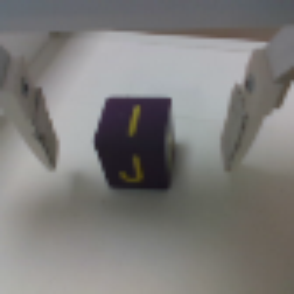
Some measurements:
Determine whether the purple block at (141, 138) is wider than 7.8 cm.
no

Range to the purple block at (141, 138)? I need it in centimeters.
15.6

